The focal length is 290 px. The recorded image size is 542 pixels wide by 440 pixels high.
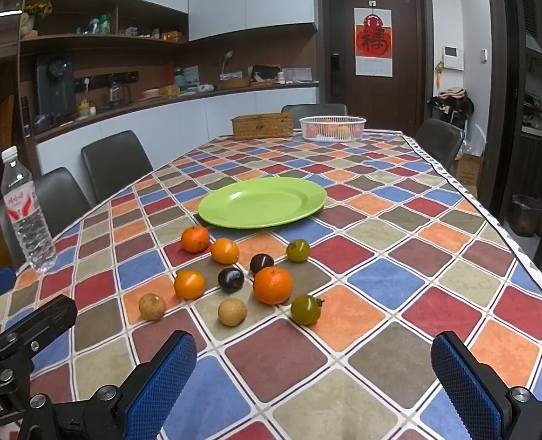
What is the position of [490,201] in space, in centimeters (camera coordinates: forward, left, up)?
(165.1, -157.8, 17.7)

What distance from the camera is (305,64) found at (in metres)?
2.14

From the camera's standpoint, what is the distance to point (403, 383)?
0.577 ft

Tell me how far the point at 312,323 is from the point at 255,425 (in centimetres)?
11.0

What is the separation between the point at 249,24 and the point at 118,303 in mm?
2205

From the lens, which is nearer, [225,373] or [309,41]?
[225,373]

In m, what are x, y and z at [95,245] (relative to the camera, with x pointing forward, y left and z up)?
(0.453, 0.323, -0.037)

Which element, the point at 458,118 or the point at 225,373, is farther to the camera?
the point at 458,118

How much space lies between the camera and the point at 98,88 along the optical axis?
4.936 ft

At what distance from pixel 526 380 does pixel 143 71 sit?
2563 mm

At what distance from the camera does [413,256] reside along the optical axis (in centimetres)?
32.5

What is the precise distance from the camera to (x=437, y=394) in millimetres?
158

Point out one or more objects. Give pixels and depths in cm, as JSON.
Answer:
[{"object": "dark door", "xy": [403, 66], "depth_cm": 210.8}, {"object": "red poster", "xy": [374, 41], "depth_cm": 207.6}]

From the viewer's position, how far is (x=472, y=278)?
26.9 centimetres

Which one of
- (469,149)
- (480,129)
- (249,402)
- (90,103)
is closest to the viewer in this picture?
(249,402)

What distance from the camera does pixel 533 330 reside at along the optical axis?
17.9 centimetres

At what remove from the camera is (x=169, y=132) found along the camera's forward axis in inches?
67.85

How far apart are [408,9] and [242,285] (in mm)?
2784
